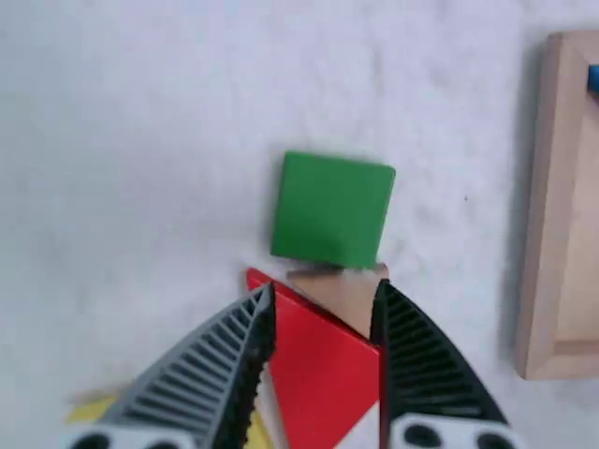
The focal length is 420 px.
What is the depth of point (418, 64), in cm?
12.9
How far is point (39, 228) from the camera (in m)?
0.145
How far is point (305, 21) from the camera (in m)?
0.126
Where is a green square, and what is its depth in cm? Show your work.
Pixel: (332, 210)
Edges: (276, 201), (384, 219)
Apparent size = √((384 - 276)² + (219 - 201)²) = 109 px
Physical size ≈ 3.5 cm
Depth = focal length × physical size / apparent size = 420 × 3.5 / 109 = 13.5 cm
